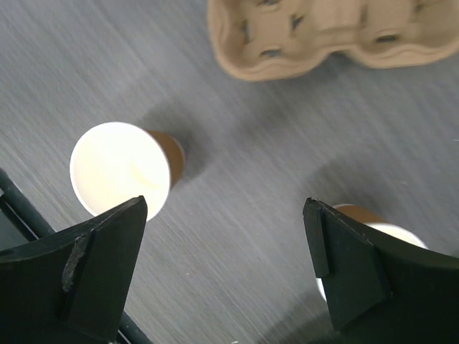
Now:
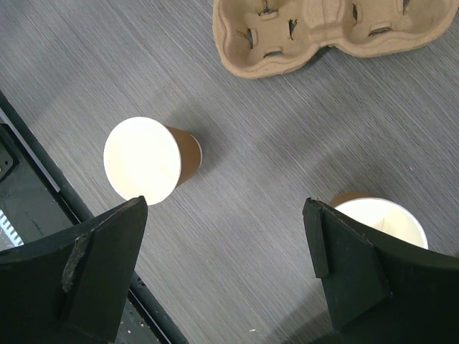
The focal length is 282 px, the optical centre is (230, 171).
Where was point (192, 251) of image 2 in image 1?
[171, 265]
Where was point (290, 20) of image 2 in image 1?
[293, 15]
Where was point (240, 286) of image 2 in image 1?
[223, 299]
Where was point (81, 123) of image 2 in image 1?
[31, 116]
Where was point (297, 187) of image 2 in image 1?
[289, 198]
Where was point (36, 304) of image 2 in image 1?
on the gripper
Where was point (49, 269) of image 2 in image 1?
on the gripper
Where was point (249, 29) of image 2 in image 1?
[244, 21]
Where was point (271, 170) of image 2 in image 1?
[262, 179]
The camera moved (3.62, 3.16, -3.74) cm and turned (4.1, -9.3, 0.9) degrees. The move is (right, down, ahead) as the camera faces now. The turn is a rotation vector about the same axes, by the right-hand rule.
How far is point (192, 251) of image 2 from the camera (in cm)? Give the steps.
Same point in image 1: (171, 265)
Lens distortion: small
Corrected for the turn = (171, 265) rotated by (-4.1, 9.3, -0.9) degrees = (218, 286)
Disparity in y = 286 - 251 = 35 px
Pixels from centre = 286 - 171 = 115 px
Depth = (focal length * move down - pixels from centre * move ahead) / disparity = (282 * 3.16 - 115 * (-3.74)) / 35 = (891.12 - (-430.1)) / 35 = 1321.22 / 35 = 37.7 cm
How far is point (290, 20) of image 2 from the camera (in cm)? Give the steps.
Same point in image 1: (293, 15)
Lens distortion: small
Corrected for the turn = (293, 15) rotated by (-4.1, 9.3, -0.9) degrees = (338, 32)
Disparity in x = 338 - 290 = 48 px
Pixels from centre = 338 - 230 = 108 px
Depth = (focal length * move right - pixels from centre * move ahead) / disparity = (282 * 3.62 - 108 * (-3.74)) / 48 = (1020.84 - (-403.92)) / 48 = 1424.76 / 48 = 29.7 cm
